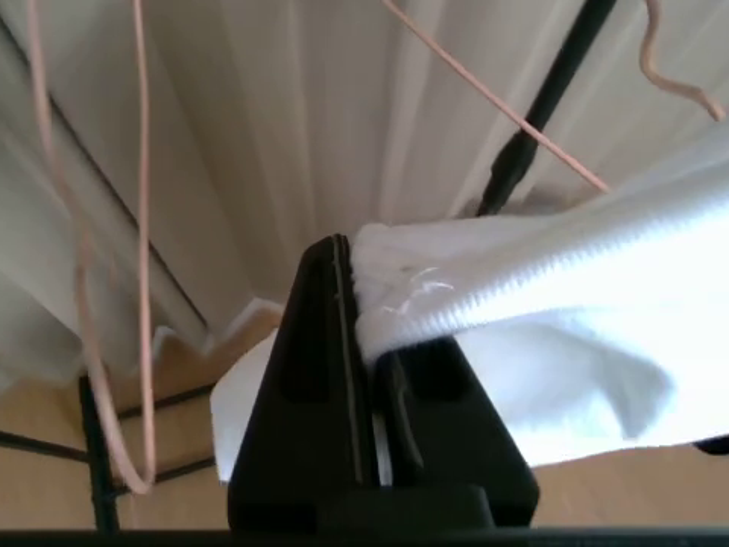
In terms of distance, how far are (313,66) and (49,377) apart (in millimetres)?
997

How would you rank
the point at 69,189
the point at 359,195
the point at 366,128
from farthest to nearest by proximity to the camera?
the point at 359,195
the point at 366,128
the point at 69,189

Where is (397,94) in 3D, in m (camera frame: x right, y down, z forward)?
(0.045, -0.258, 0.722)

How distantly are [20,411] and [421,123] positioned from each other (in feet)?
3.806

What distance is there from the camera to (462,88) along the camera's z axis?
0.831m

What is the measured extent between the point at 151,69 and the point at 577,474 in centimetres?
120.0

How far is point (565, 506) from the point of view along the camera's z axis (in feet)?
3.778

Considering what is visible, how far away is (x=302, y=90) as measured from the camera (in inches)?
28.74

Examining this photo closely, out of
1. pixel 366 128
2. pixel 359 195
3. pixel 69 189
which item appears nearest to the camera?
pixel 69 189

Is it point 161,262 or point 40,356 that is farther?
point 40,356

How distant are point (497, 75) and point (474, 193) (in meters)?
0.379

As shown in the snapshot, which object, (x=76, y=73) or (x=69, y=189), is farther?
(x=69, y=189)

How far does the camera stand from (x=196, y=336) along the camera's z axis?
1.167 metres

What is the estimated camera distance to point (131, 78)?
55.8 centimetres

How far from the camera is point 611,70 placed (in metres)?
0.919

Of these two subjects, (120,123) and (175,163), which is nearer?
(120,123)

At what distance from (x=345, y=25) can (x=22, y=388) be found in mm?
1174

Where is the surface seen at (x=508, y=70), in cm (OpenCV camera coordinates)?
(22.2, -31.8, 80.0)

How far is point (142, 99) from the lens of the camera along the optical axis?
581 millimetres

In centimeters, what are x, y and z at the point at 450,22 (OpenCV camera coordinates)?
(12.3, -36.5, 73.2)

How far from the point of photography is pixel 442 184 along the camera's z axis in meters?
1.074

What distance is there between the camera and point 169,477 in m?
1.100

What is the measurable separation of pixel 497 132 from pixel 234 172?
1.630 ft
